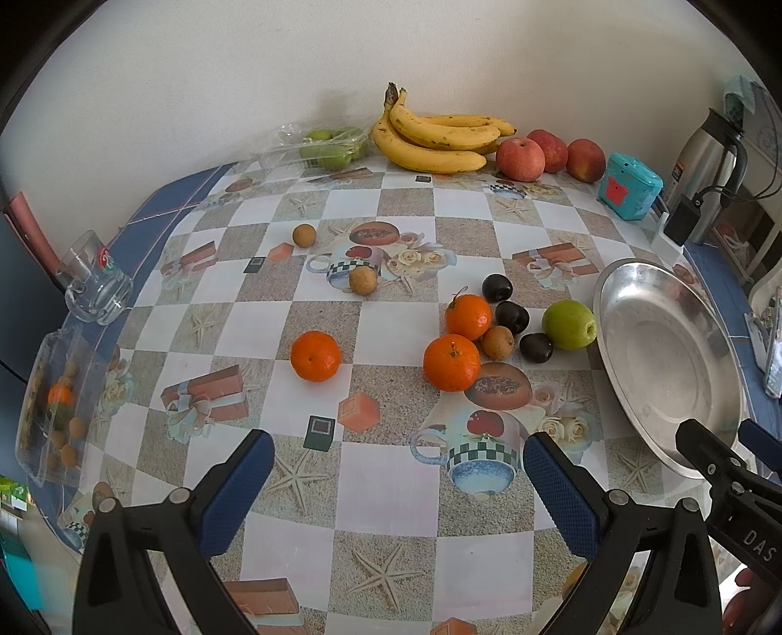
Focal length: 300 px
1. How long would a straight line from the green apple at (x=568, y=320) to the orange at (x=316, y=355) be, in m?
Approximately 0.183 m.
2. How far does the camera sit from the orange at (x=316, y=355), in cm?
About 20.0 cm from the camera.
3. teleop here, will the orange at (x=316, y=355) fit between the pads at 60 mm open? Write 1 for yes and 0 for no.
1
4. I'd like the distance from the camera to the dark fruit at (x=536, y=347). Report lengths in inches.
About 8.2 in from the camera.
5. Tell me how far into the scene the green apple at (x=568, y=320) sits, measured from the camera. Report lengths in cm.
Maybe 19.5 cm.
